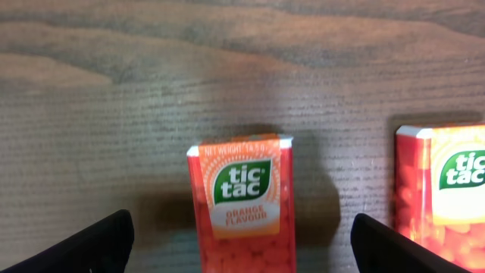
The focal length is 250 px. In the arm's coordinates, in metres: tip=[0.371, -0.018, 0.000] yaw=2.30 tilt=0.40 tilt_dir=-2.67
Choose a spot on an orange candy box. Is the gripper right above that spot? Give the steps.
Orange candy box: at (242, 205)
Spot straight below the gripper: (237, 228)
Error right in the image ≈ 0.001 m
Error up in the image ≈ 0.012 m
Image right, in the arm's axes = (cos(yaw), sin(yaw)) = (cos(2.30), sin(2.30)) = (-0.666, 0.746)
Image up, in the arm's axes = (-sin(yaw), cos(yaw)) = (-0.746, -0.666)
Move = error right × image right + error up × image up = 0.001 × (-0.666, 0.746) + 0.012 × (-0.746, -0.666) = (-0.010, -0.007) m
Target = tip + move = (0.371, -0.018) + (-0.010, -0.007) = (0.361, -0.025) m
Distance to move = √((-0.010)² + (-0.007)²) = 0.012 m
Lined up (within 0.02 m)? 0.012 < 0.02, so yes
